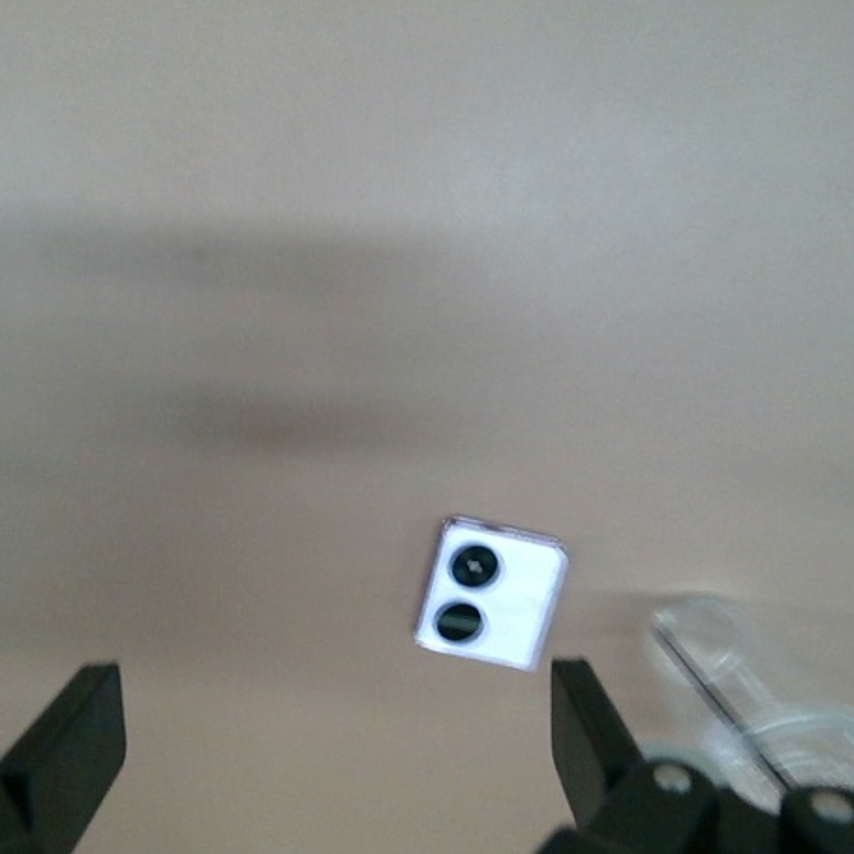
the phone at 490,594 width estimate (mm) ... 84
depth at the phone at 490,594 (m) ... 0.447
